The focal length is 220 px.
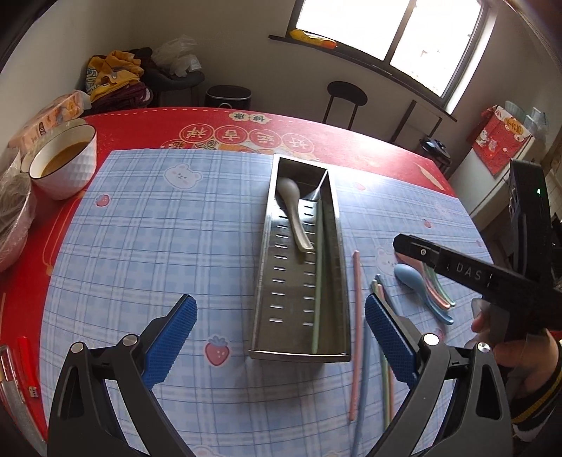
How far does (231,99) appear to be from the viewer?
863 millimetres

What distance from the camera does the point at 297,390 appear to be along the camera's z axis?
179 mm

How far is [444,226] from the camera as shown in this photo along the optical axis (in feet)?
1.376

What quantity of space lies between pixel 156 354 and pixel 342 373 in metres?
0.208

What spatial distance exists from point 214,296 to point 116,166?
296 millimetres

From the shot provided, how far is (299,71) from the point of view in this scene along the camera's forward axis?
953 millimetres

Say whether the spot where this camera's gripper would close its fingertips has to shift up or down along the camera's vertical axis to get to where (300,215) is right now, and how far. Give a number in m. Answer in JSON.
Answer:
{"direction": "up", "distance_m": 0.062}

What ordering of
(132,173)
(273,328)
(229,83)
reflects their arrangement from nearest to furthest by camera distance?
(273,328)
(132,173)
(229,83)

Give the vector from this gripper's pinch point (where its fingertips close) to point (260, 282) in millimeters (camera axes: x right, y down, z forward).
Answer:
(-17, 10, 69)

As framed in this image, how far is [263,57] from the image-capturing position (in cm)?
86.7

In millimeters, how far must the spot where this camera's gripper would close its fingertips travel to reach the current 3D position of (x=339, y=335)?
112

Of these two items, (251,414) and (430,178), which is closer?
(251,414)

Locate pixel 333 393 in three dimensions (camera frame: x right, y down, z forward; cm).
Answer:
(5.9, 17.2, 18.2)

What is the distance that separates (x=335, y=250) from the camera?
0.253 m

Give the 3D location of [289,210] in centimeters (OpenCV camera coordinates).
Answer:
(1.5, -3.3, 30.8)

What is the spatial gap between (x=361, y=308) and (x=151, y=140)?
0.470 m

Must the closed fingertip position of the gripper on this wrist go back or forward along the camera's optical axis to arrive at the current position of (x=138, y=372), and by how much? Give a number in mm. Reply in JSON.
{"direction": "back", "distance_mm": 82}

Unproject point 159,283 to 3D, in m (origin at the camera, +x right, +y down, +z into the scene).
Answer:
(-0.134, 0.055, 0.210)

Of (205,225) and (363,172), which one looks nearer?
(205,225)

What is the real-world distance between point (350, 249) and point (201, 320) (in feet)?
0.725

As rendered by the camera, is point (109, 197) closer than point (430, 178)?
Yes

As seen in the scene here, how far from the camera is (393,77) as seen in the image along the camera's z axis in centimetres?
95.6

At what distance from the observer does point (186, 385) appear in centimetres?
15.7

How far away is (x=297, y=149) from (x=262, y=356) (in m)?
0.393

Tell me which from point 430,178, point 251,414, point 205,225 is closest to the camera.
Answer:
point 251,414

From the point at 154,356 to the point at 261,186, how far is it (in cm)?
29.8

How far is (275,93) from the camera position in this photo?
1055 millimetres
